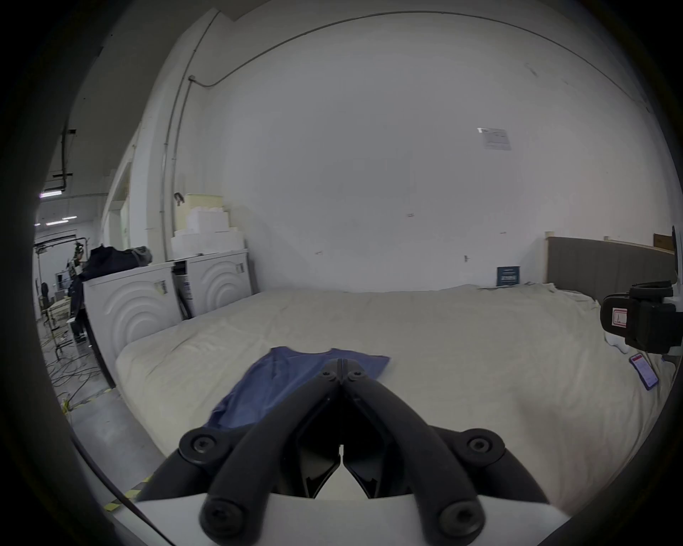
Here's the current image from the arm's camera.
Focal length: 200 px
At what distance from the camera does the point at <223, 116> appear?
1.49 m.
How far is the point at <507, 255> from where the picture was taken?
0.99 m.
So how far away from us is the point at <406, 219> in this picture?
1.18 m.
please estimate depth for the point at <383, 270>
1.28 m.
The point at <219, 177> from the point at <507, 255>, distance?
2.49 m.
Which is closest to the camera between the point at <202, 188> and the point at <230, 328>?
The point at <230, 328>.
